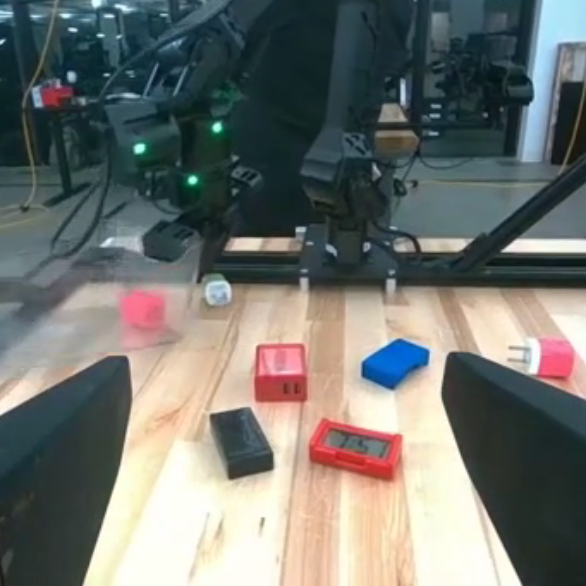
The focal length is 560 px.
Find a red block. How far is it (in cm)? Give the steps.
Position in the image: (280, 356)
Endpoints: (256, 372), (306, 372)
Apparent size = 306 − 256 = 50 px
Actual size ≈ 4.4 cm
Depth = focal length × actual size ÷ apparent size = 560 × 4.4 ÷ 50 = 49.3 cm
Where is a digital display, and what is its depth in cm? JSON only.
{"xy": [365, 445], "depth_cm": 41.1}
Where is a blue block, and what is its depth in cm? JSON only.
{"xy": [390, 363], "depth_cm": 51.4}
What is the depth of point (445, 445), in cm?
42.6
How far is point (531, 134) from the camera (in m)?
4.502
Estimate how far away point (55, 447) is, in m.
0.072
